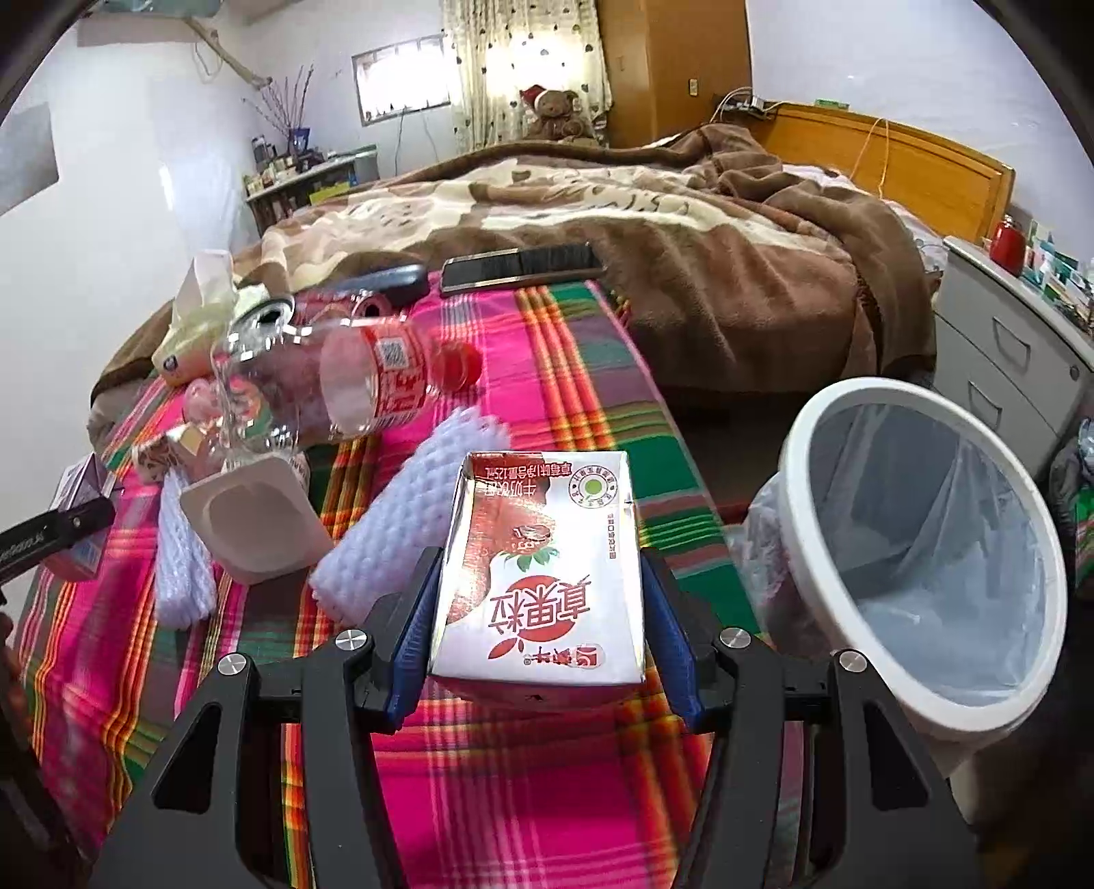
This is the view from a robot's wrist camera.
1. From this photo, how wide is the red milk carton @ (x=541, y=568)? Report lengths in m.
0.047 m.
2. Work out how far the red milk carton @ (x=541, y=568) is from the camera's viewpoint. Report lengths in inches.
3.9 in.
